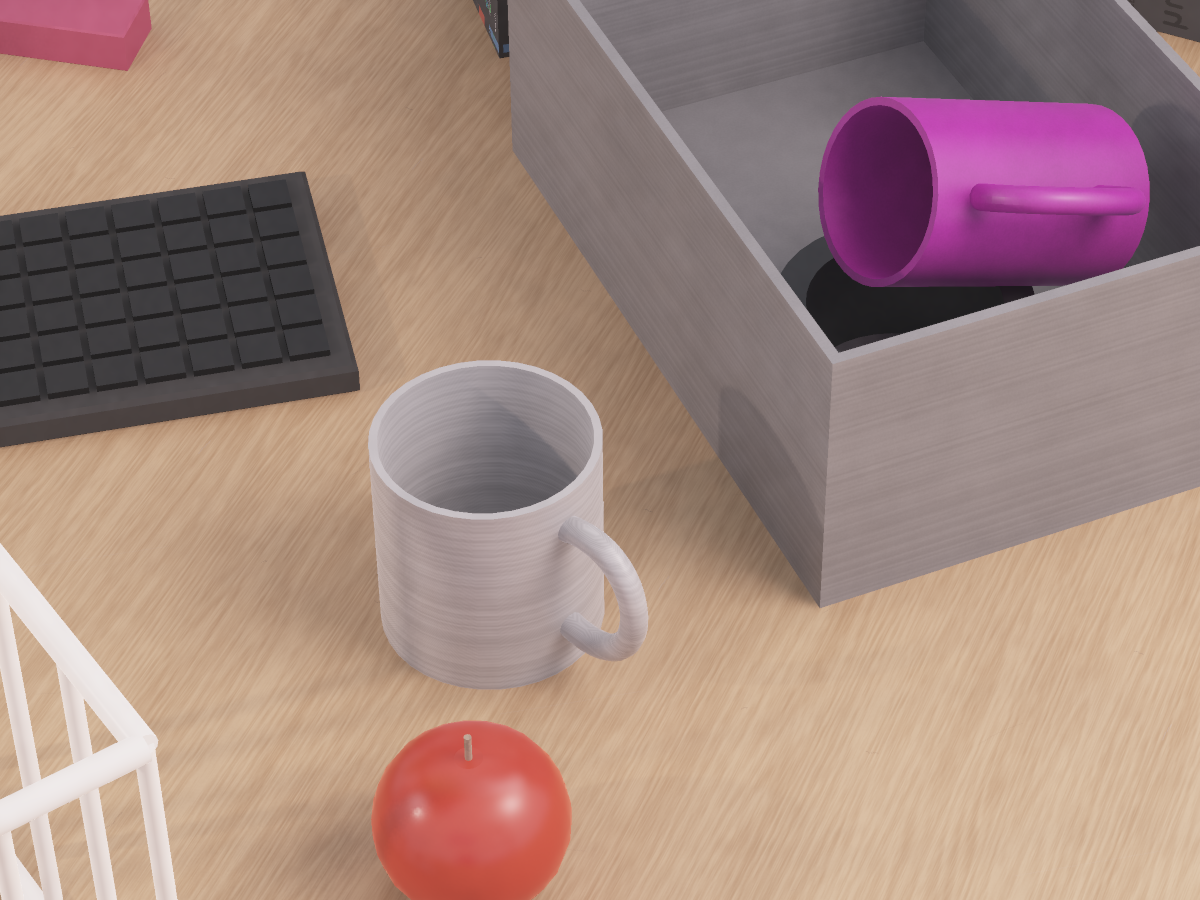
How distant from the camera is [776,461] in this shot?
122.6cm

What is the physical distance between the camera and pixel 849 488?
3.904 feet

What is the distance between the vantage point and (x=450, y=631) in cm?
118.0

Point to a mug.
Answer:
(500, 566)

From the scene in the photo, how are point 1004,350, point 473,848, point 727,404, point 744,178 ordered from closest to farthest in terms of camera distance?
point 473,848 < point 1004,350 < point 727,404 < point 744,178

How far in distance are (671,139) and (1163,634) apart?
0.843 feet

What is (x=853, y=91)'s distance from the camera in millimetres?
1452

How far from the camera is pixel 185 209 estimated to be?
4.507ft

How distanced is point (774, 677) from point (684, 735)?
4.3 cm

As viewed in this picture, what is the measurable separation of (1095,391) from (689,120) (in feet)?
0.964

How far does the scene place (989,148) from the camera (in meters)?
1.210

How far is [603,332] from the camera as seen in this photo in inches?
52.79

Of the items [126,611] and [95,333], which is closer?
[126,611]

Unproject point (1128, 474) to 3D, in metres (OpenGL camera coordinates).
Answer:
(0.198, -0.009, -1.250)

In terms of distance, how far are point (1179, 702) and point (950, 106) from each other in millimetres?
232

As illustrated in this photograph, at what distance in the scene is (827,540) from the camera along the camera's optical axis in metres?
1.203

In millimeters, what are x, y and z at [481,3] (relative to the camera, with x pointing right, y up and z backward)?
(-53, 200, -1490)

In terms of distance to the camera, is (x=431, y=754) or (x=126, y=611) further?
(x=126, y=611)
